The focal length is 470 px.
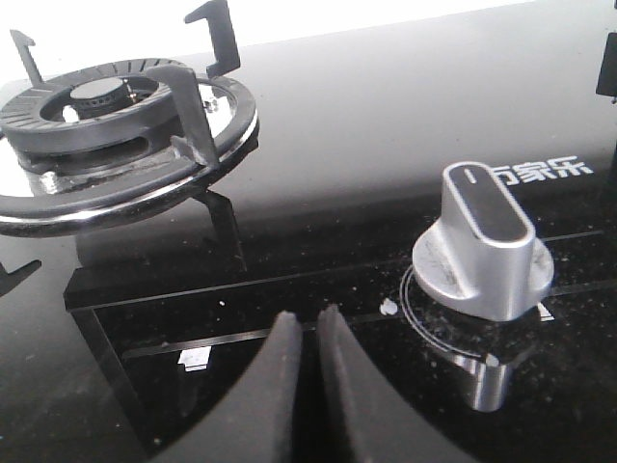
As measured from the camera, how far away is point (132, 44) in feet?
1.768

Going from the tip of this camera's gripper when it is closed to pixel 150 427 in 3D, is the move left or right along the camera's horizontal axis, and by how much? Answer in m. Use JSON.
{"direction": "left", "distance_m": 0.048}

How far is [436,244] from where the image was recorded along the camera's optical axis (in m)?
0.169

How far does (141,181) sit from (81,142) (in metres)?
0.049

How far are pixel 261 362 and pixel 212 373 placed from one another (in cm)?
8.4

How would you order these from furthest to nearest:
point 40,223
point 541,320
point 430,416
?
1. point 40,223
2. point 541,320
3. point 430,416

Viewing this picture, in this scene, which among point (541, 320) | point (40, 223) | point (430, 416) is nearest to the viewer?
point (430, 416)

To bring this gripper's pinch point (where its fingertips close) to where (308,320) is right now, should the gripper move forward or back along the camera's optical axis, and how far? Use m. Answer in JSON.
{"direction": "forward", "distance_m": 0.059}

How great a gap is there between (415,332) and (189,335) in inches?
3.29

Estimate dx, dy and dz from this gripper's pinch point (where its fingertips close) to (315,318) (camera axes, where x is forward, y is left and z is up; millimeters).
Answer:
(59, -3, -6)

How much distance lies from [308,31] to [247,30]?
7.2cm

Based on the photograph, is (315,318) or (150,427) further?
(315,318)

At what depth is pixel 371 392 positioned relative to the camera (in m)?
0.079

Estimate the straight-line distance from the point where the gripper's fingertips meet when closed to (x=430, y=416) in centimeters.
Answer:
4.9

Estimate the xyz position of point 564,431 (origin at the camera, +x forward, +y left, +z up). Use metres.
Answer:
(0.130, -0.069, -0.060)

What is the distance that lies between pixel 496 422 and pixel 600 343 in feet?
0.150

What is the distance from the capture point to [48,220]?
0.251 m

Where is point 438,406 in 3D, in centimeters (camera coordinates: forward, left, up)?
(14.1, -3.8, -5.7)

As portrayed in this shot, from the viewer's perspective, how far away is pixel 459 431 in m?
0.134

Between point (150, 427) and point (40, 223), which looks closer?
point (150, 427)

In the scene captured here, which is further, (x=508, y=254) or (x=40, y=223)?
(x=40, y=223)

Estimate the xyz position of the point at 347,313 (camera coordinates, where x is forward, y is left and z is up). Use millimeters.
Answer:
(175, -14, -37)

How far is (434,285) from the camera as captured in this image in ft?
0.527

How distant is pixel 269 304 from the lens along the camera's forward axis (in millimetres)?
186

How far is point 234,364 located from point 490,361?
8.4cm

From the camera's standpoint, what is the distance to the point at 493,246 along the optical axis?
142 millimetres

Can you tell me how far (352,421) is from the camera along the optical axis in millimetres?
70
